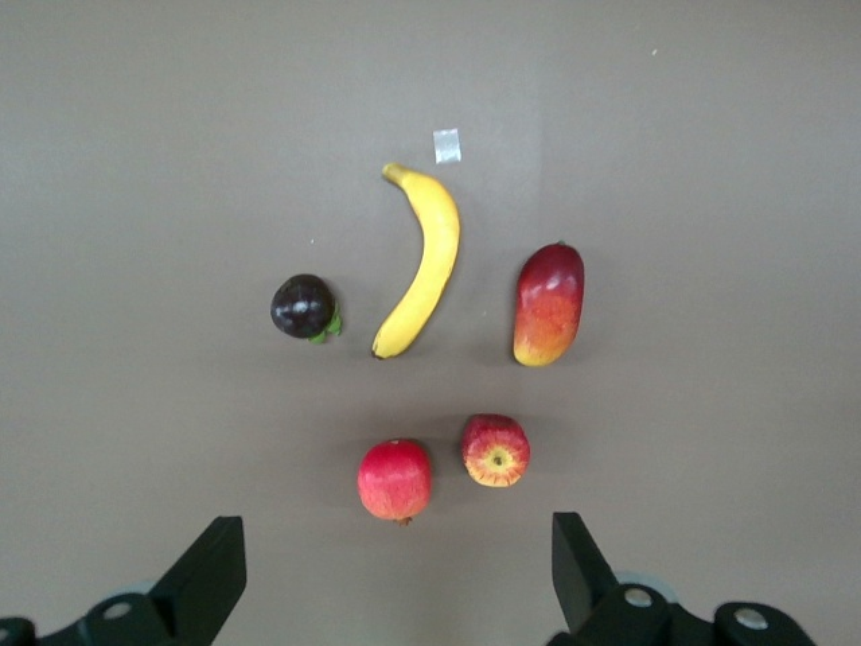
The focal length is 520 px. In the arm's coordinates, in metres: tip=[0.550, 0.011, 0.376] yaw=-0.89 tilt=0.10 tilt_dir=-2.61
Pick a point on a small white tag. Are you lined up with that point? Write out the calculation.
Small white tag: pixel (447, 140)
Going straight down, the gripper lands at: (429, 322)
Offset right in the picture ≈ 0.020 m
Offset up in the picture ≈ 0.179 m
Picture right, in the arm's axes = (cos(yaw), sin(yaw)) = (cos(-0.89), sin(-0.89)) = (0.629, -0.777)
Picture up, in the arm's axes = (-sin(yaw), cos(yaw)) = (0.777, 0.629)
Move = offset right * picture right + offset up * picture up = 0.020 * (0.629, -0.777) + 0.179 * (0.777, 0.629) = (0.152, 0.097) m
Target = tip + move = (0.550, 0.011) + (0.152, 0.097) = (0.702, 0.108) m
Length of the move = sqrt(0.152^2 + 0.097^2) = 0.180 m
Lined up (within 0.02 m)? 0.180 >= 0.02, so no
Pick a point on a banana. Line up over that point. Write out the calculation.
Banana: pixel (432, 202)
Going straight down, the gripper lands at: (429, 322)
Offset right in the picture ≈ 0.005 m
Offset up in the picture ≈ 0.118 m
Picture right, in the arm's axes = (cos(yaw), sin(yaw)) = (cos(-0.89), sin(-0.89)) = (0.629, -0.777)
Picture up, in the arm's axes = (-sin(yaw), cos(yaw)) = (0.777, 0.629)
Move = offset right * picture right + offset up * picture up = 0.005 * (0.629, -0.777) + 0.118 * (0.777, 0.629) = (0.095, 0.070) m
Target = tip + move = (0.550, 0.011) + (0.095, 0.070) = (0.645, 0.081) m
Length of the move = sqrt(0.095^2 + 0.070^2) = 0.118 m
Lined up to begin with (within 0.02 m)? 0.118 >= 0.02, so no
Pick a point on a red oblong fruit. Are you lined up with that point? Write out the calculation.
Red oblong fruit: pixel (552, 281)
Going straight down, the gripper lands at: (429, 322)
Offset right in the picture ≈ 0.113 m
Offset up in the picture ≈ 0.045 m
Picture right, in the arm's axes = (cos(yaw), sin(yaw)) = (cos(-0.89), sin(-0.89)) = (0.629, -0.777)
Picture up, in the arm's axes = (-sin(yaw), cos(yaw)) = (0.777, 0.629)
Move = offset right * picture right + offset up * picture up = 0.113 * (0.629, -0.777) + 0.045 * (0.777, 0.629) = (0.106, -0.059) m
Target = tip + move = (0.550, 0.011) + (0.106, -0.059) = (0.656, -0.048) m
Length of the move = sqrt(0.106^2 + (-0.059)^2) = 0.121 m
Lined up (within 0.02 m)? 0.121 >= 0.02, so no
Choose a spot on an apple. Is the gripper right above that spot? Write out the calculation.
Apple: pixel (494, 444)
Going straight down, the gripper lands at: (429, 322)
Offset right in the picture ≈ 0.061 m
Offset up in the picture ≈ -0.109 m
Picture right, in the arm's axes = (cos(yaw), sin(yaw)) = (cos(-0.89), sin(-0.89)) = (0.629, -0.777)
Picture up, in the arm's axes = (-sin(yaw), cos(yaw)) = (0.777, 0.629)
Move = offset right * picture right + offset up * picture up = 0.061 * (0.629, -0.777) + (-0.109) * (0.777, 0.629) = (-0.046, -0.116) m
Target = tip + move = (0.550, 0.011) + (-0.046, -0.116) = (0.504, -0.105) m
Length of the move = sqrt((-0.046)^2 + (-0.116)^2) = 0.125 m
Lined up (within 0.02 m)? 0.125 >= 0.02, so no
